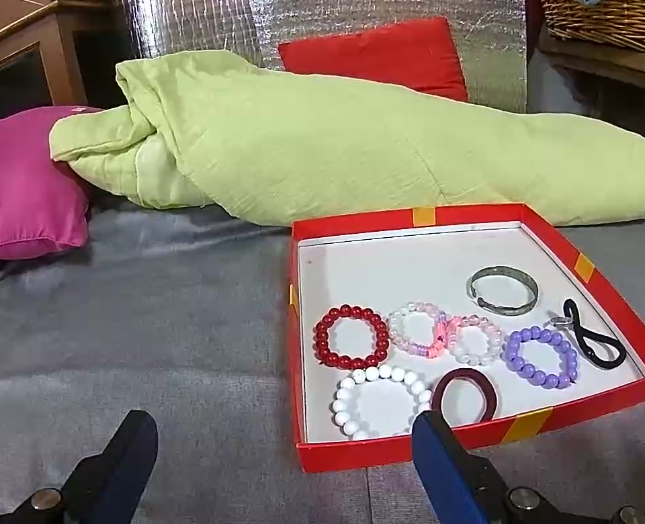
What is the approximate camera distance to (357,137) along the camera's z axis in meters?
0.426

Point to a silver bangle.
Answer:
(503,289)

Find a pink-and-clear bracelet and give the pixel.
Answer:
(418, 330)

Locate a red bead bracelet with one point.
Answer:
(350,336)

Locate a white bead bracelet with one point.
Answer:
[379, 400]

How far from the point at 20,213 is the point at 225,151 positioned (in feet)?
0.916

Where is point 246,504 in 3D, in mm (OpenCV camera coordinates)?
(-40, 134, 198)

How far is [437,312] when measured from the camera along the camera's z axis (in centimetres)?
31.6

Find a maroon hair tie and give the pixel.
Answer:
[465,395]

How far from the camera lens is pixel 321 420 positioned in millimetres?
243

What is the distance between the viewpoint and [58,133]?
43.3 cm

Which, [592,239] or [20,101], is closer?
[592,239]

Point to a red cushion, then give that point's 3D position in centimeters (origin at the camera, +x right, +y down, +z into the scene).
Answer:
(375, 55), at (13.1, -47.6, 86.0)

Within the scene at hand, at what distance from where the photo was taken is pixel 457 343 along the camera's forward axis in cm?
28.7

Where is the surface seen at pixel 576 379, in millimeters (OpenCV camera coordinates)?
(181, 76, 242)

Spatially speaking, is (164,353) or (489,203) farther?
(489,203)

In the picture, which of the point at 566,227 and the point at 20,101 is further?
the point at 20,101

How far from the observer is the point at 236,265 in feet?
1.404

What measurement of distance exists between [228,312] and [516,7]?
1.005 meters

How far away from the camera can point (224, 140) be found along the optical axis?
0.419 meters

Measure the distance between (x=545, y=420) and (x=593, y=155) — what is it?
1.252 ft

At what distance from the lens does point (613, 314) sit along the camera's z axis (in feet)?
0.919

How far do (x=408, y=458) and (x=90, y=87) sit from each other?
0.981 metres
